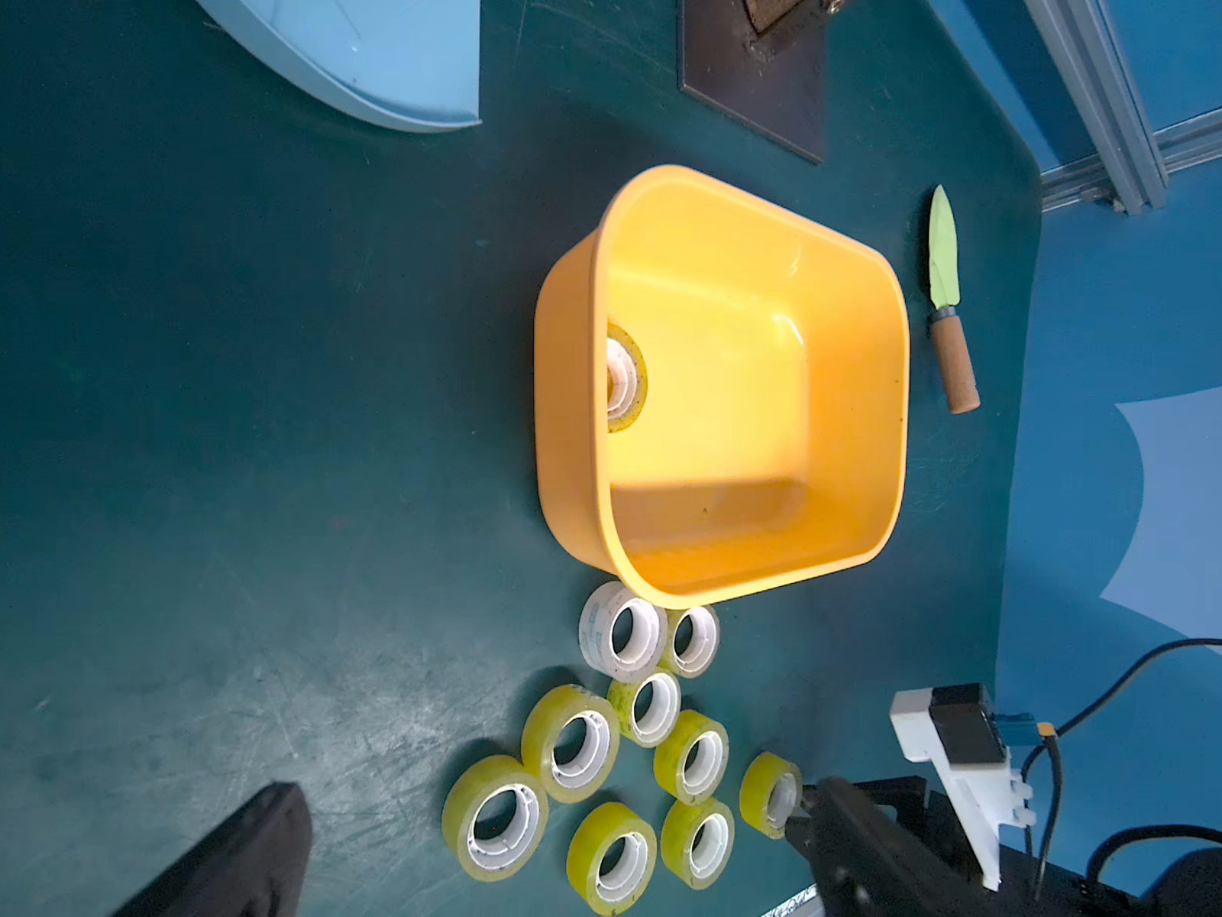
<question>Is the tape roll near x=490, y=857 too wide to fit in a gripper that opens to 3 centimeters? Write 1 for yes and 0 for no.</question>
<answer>1</answer>
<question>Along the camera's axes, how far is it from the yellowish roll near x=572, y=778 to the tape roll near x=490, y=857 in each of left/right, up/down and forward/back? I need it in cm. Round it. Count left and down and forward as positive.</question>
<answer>[4, 2, -2]</answer>
